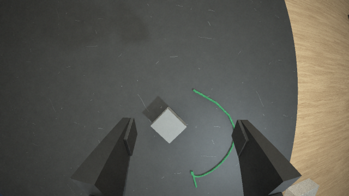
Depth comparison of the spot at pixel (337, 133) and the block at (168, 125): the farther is the spot at pixel (337, 133).
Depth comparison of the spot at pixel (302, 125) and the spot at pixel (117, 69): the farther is the spot at pixel (302, 125).
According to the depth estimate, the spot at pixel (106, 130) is 25.2 centimeters from the camera.
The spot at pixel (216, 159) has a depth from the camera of 25.5 centimeters.
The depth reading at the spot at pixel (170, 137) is 22.4 centimeters.
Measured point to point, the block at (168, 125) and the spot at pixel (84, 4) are 29.6 centimeters apart.
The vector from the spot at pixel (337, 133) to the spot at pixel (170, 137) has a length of 247.6 centimeters.
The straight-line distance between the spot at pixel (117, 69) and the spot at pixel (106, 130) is 11.0 centimeters.
